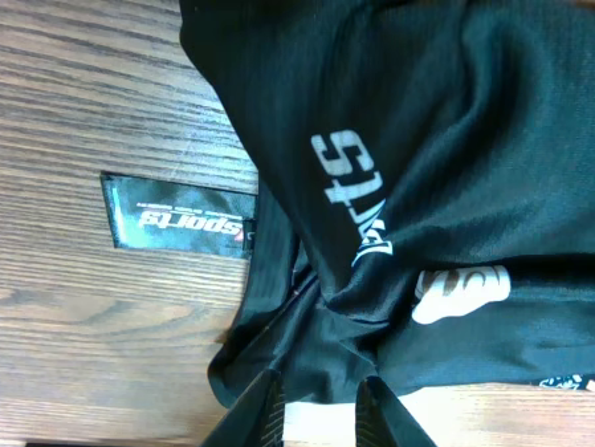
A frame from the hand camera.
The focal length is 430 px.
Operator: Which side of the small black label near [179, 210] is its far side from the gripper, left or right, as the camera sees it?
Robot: left
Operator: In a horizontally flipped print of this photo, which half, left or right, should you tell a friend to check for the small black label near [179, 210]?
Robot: right
